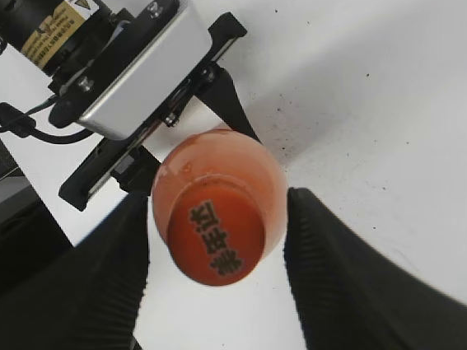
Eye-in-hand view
What distance separates the cap @ (216, 234) from the camera in cm? A rough figure will do. Answer in JSON.

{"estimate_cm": 12}

